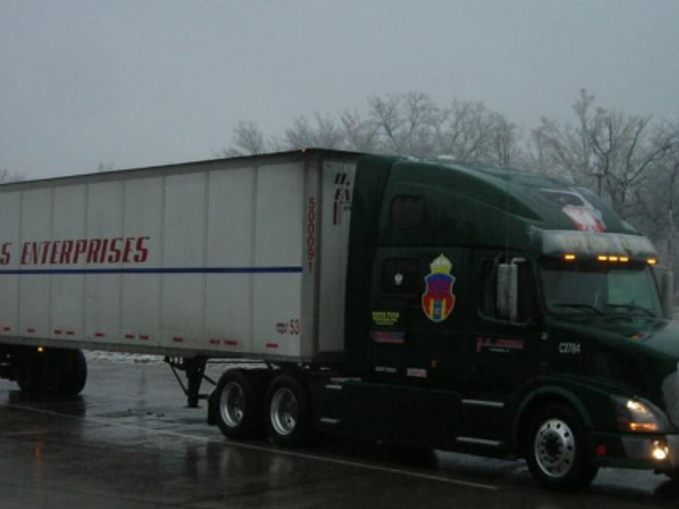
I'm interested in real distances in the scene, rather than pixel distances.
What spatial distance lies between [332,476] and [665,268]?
4.69 metres

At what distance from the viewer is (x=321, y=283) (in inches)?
611

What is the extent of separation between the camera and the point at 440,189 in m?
14.5

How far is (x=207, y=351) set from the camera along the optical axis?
1705 cm

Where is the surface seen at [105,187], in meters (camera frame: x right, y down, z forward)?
(-3.86, -1.10, 19.50)

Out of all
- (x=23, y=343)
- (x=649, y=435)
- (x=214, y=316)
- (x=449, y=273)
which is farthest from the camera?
(x=23, y=343)

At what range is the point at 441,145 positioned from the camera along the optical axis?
7191 centimetres

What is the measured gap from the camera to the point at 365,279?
15261 millimetres

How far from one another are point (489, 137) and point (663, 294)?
58.9 m

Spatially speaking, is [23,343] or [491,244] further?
[23,343]

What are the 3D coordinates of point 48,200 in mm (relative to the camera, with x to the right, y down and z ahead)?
(-5179, -959, 21048)

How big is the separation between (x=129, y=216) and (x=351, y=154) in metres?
4.72

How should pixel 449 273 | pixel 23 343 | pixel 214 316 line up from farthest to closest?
1. pixel 23 343
2. pixel 214 316
3. pixel 449 273

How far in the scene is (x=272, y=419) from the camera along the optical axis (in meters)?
16.4

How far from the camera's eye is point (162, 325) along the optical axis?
706 inches

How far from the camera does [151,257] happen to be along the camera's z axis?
18283 mm

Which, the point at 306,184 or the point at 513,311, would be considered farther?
the point at 306,184

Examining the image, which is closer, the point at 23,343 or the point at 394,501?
the point at 394,501

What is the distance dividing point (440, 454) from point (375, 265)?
9.91 ft

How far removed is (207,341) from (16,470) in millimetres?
3737

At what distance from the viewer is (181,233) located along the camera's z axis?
17.7 m

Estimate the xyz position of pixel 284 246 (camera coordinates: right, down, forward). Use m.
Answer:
(-0.73, -0.11, 15.77)

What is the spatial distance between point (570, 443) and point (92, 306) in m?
9.66
